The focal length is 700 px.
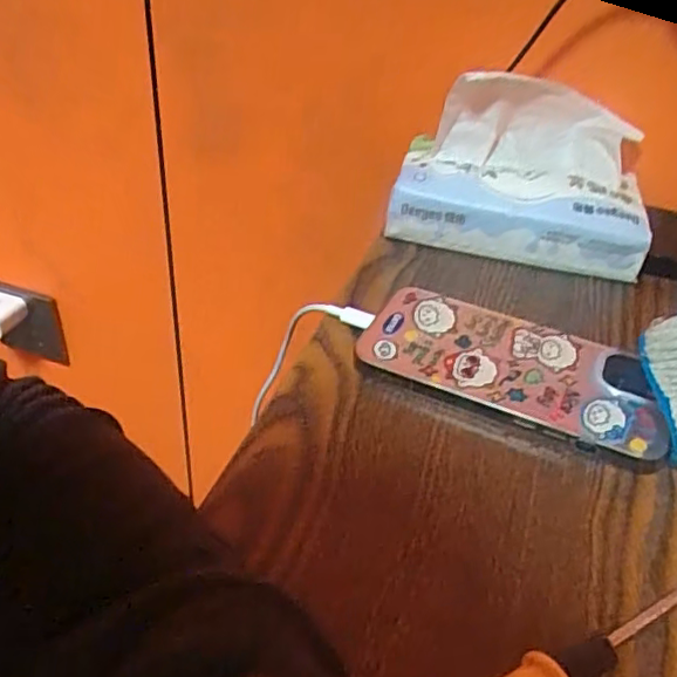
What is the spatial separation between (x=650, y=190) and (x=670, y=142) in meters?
0.045

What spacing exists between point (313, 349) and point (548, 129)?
0.198 m

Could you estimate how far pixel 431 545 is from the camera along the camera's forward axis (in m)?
0.263

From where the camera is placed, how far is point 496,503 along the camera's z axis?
0.278 metres

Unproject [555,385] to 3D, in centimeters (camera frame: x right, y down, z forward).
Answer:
(9.9, 2.2, 31.7)

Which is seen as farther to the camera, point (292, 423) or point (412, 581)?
point (292, 423)

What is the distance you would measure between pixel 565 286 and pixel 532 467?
0.454ft

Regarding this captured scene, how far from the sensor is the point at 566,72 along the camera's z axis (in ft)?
1.344

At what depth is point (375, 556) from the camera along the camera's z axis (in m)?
0.258

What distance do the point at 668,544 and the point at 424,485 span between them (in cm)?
9.5

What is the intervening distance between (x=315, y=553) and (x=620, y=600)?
0.111 m

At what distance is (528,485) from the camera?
28.6 cm

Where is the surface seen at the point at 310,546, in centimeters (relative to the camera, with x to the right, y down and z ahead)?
(-1.0, 7.8, 26.3)

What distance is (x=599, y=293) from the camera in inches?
15.40

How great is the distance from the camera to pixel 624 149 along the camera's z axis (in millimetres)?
401

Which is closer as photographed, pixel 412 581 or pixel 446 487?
pixel 412 581

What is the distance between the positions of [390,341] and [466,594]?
4.92 inches

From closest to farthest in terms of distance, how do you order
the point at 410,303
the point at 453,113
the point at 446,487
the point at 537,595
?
the point at 537,595, the point at 446,487, the point at 410,303, the point at 453,113

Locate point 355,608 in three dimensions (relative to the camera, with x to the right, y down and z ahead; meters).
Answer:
(0.006, 0.094, 0.243)

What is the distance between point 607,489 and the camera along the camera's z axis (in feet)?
0.935

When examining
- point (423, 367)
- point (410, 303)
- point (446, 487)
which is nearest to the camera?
point (446, 487)

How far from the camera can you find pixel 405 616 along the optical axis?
0.797ft

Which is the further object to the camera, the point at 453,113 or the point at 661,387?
the point at 453,113
